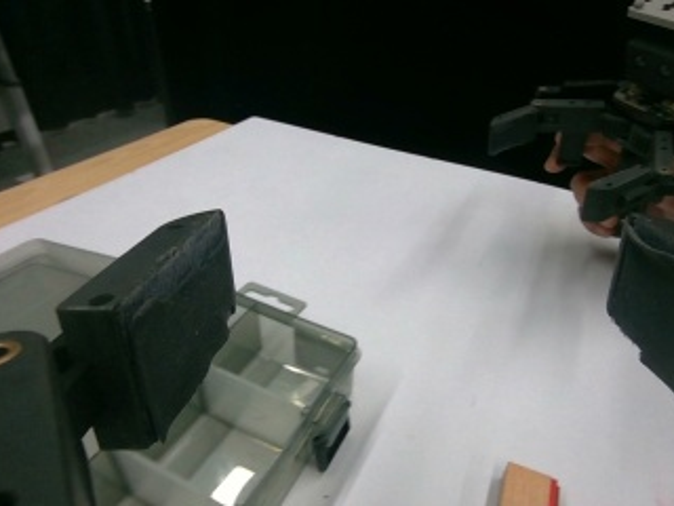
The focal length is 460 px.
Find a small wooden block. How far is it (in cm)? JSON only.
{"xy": [521, 485], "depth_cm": 20.9}
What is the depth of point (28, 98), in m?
1.86
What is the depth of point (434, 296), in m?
0.34
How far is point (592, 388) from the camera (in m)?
0.28
